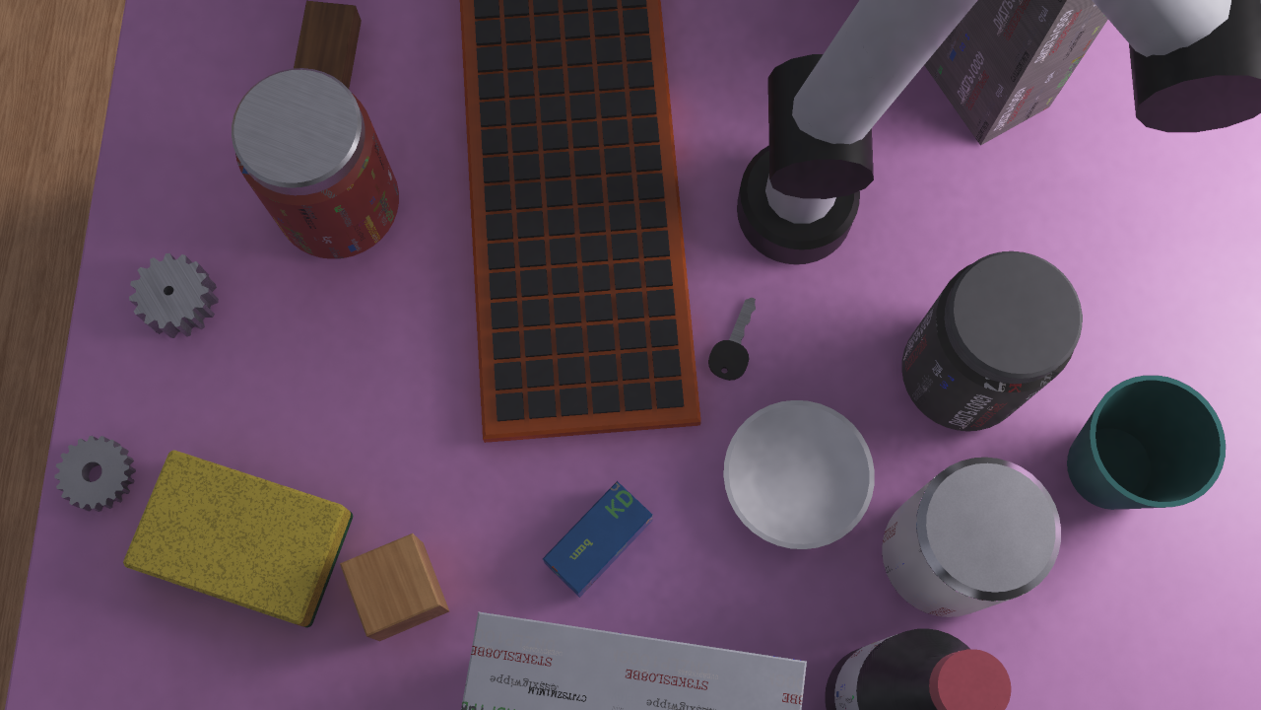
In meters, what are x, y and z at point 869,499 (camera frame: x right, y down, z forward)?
(0.138, 0.083, 0.791)

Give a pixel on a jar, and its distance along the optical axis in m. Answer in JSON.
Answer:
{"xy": [992, 340], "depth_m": 0.712}

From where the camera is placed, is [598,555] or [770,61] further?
[770,61]

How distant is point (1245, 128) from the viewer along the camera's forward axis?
2.876ft

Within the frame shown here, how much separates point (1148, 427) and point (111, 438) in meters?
0.616

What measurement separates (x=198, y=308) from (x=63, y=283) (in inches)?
42.16

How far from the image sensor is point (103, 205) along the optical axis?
86.4 centimetres

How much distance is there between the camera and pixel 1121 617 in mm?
795

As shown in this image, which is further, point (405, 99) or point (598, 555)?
point (405, 99)

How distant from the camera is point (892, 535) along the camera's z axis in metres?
0.772

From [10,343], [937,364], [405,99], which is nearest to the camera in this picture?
[937,364]

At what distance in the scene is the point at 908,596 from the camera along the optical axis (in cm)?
77.8

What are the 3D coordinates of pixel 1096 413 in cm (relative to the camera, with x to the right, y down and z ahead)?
(25.5, 3.2, 74.8)

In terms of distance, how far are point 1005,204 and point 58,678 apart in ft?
2.085

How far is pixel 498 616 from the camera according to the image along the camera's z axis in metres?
0.594

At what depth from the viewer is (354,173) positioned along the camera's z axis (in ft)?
2.506

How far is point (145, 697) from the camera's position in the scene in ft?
2.572

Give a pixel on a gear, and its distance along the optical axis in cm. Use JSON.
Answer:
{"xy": [81, 469], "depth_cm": 80.8}

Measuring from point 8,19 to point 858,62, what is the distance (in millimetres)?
1607
